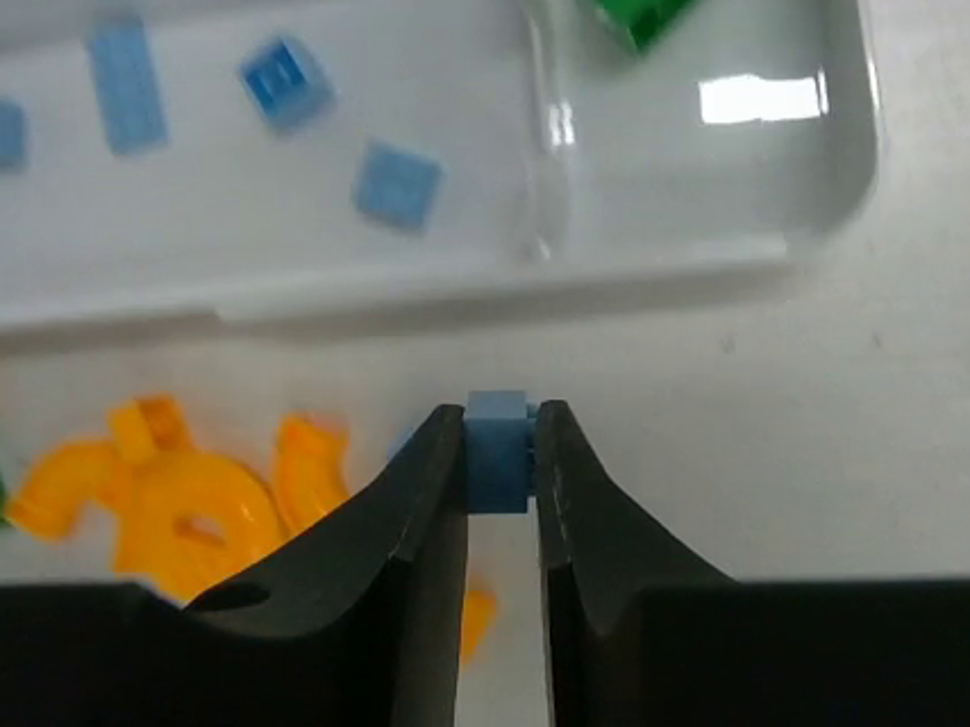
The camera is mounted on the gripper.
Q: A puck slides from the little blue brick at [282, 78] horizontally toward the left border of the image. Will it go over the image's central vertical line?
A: no
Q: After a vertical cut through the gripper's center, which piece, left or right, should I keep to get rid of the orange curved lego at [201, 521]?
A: right
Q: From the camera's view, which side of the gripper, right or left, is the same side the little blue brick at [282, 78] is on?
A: left
